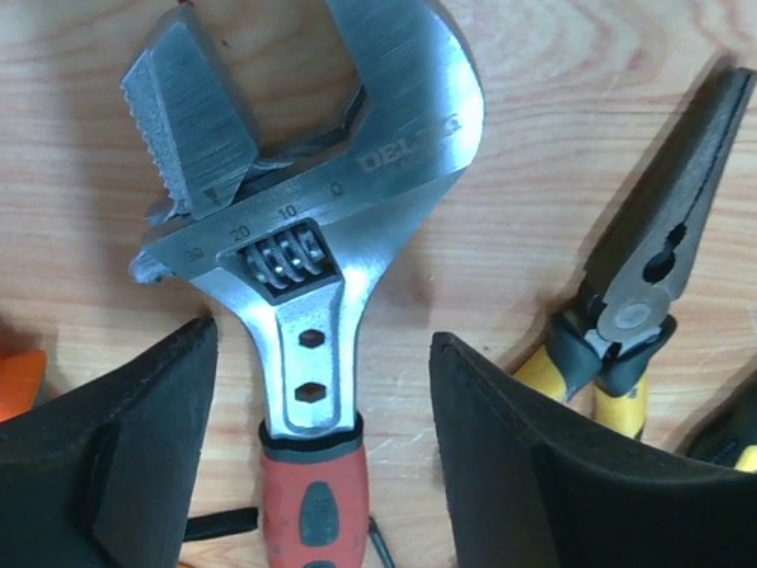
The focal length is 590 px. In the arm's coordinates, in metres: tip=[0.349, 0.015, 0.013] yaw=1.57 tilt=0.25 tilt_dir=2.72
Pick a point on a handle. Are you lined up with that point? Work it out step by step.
Handle: at (318, 490)
Spot straight below the gripper: (319, 335)
Offset right in the image ≈ 0.000 m
Offset up in the image ≈ -0.056 m
Image right, in the arm's axes = (cos(yaw), sin(yaw)) = (cos(1.57), sin(1.57)) = (0.001, 1.000)
Image up, in the arm's axes = (-sin(yaw), cos(yaw)) = (-1.000, 0.001)
Move = offset right × image right + offset up × image up = 0.000 × (0.001, 1.000) + (-0.056) × (-1.000, 0.001) = (0.056, 0.000) m
Goal = tip + move = (0.349, 0.015) + (0.056, 0.000) = (0.405, 0.015) m
Length of the move = √(0.056² + 0.000²) = 0.056 m
Lined up (within 0.02 m)? 0.056 ≥ 0.02, so no
